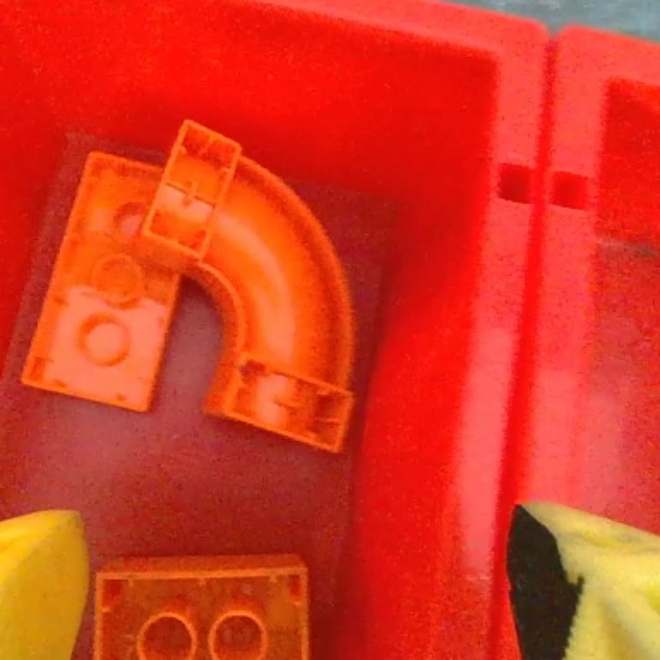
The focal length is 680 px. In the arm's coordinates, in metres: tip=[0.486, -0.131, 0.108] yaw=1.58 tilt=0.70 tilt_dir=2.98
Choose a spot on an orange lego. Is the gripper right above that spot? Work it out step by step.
Orange lego: at (187, 626)
Spot straight below the gripper: (247, 503)
Error right in the image ≈ -0.014 m
Error up in the image ≈ -0.025 m
Image right, in the arm's axes = (cos(yaw), sin(yaw)) = (cos(1.58), sin(1.58)) = (-0.009, 1.000)
Image up, in the arm's axes = (-sin(yaw), cos(yaw)) = (-1.000, -0.009)
Move = error right × image right + error up × image up = -0.014 × (-0.009, 1.000) + (-0.025) × (-1.000, -0.009) = (0.025, -0.014) m
New position = tip + move = (0.486, -0.131) + (0.025, -0.014) = (0.511, -0.145) m
Distance to move = √(0.025² + (-0.014)²) = 0.029 m
Lined up (within 0.02 m)? 0.029 ≥ 0.02, so no
